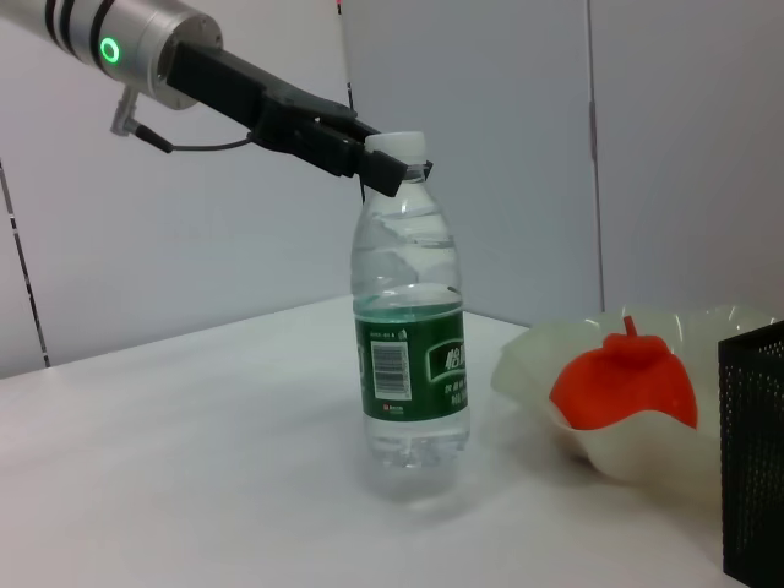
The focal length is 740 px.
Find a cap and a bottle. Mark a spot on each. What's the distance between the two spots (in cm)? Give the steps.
Cap: at (407, 147), depth ≈ 39.9 cm
Bottle: at (404, 260), depth ≈ 39.4 cm
Gap in the image plane ≈ 6.1 cm
Depth gap = 39.9 - 39.4 = 0.5 cm
Straight-line distance = √(gap in the image plane² + depth gap²) = √(6.1² + 0.5²) = 6.1 cm
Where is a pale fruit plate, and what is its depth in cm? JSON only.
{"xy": [652, 450], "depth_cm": 38.2}
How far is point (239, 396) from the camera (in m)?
0.64
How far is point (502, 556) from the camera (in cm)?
36.7
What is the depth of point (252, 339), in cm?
81.5
